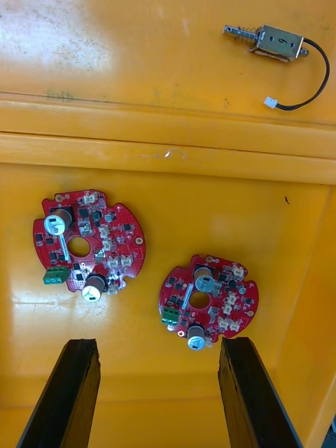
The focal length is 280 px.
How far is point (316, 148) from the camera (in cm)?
15.7
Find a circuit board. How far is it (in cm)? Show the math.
Pixel: (117, 245)
Edges: (33, 241), (144, 241)
Size in pixels = 144 - 33 = 111 px
True size ~ 9.0 cm
Depth = focal length * true size / size in pixels = 280 * 9.0 / 111 = 22.7 cm
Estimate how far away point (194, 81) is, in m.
0.197
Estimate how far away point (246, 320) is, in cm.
26.0
